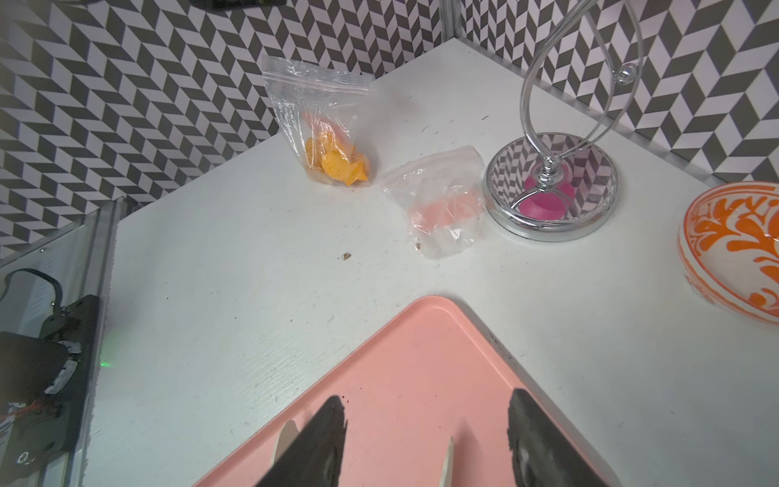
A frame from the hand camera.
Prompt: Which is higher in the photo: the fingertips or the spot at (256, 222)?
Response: the spot at (256, 222)

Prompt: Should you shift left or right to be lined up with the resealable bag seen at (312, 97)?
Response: left

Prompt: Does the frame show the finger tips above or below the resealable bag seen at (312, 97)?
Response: below

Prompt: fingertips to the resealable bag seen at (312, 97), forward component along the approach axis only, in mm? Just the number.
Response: 365

